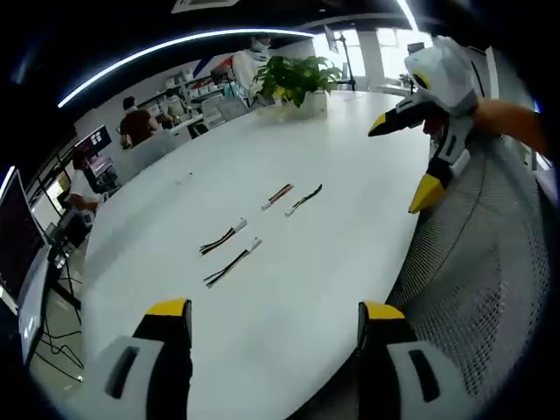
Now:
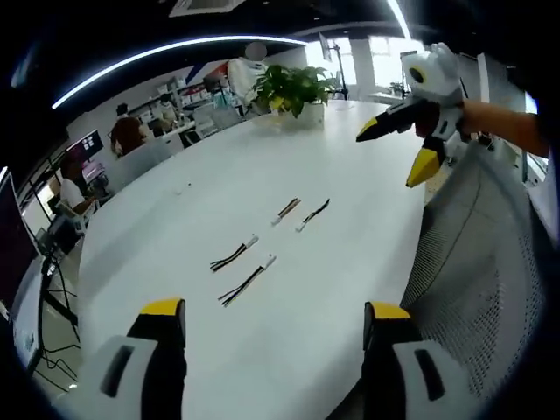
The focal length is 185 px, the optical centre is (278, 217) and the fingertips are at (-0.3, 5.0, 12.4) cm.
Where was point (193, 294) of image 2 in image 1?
[183, 278]
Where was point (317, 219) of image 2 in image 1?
[308, 204]
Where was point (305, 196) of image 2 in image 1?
[299, 182]
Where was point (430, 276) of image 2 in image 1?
[427, 268]
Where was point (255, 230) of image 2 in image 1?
[244, 214]
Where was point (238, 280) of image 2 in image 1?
[224, 262]
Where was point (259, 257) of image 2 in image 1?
[246, 241]
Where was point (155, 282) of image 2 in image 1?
[150, 266]
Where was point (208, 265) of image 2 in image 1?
[197, 248]
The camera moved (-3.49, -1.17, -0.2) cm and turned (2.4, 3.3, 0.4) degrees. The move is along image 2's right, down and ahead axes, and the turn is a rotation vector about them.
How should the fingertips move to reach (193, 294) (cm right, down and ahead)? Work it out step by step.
Match in image 1: (183, 278)
Lens distortion: too large to triangulate
Depth by eye ~ 23.5 cm
Right of the camera ~ -12.5 cm
Down from the camera ~ 11.3 cm
From the fingertips = (right, down, depth) - fingertips = (-12.5, 11.3, 23.5) - (-0.3, 5.0, 12.4) = (-12.2, 6.3, 11.1) cm
Would closing now pinch that exact spot? no
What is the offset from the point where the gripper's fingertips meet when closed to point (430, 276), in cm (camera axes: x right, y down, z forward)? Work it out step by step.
Match in image 1: (427, 268)
Lens distortion: too large to triangulate
Depth by eye ~ 17.4 cm
Right of the camera ~ 20.3 cm
Down from the camera ~ 7.8 cm
From the fingertips = (right, down, depth) - fingertips = (20.3, 7.8, 17.4) - (-0.3, 5.0, 12.4) = (20.6, 2.8, 5.0) cm
Would closing now pinch that exact spot? no
